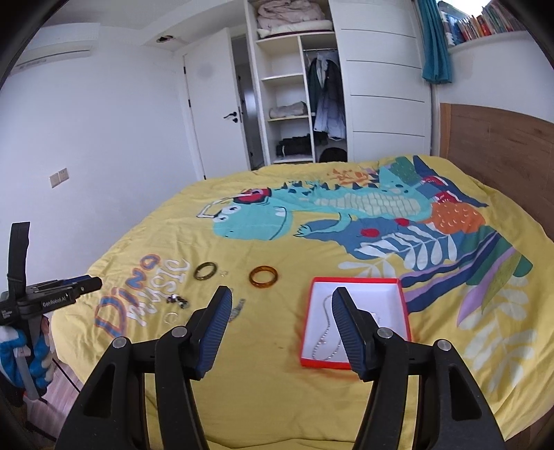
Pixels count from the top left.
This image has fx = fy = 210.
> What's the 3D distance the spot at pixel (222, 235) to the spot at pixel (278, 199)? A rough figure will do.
Around 13 inches.
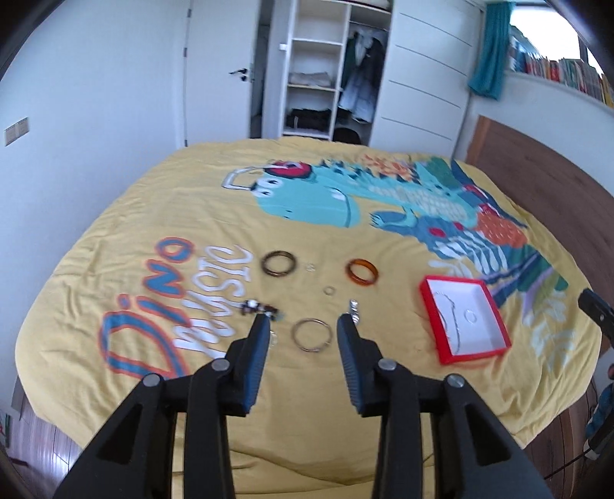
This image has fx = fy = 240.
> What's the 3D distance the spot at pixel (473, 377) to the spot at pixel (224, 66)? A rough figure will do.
Around 91 inches.
